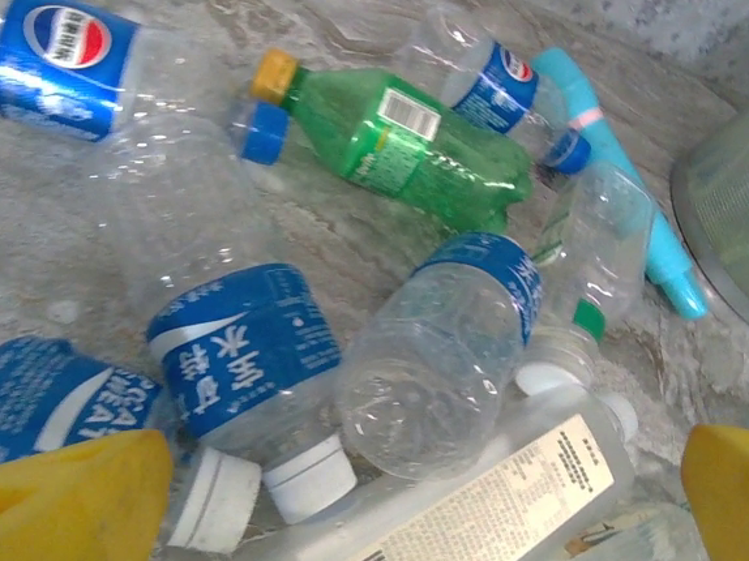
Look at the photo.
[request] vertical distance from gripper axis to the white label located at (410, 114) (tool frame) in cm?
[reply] up by 2.8
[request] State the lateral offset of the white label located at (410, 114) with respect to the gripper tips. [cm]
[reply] left by 0.7
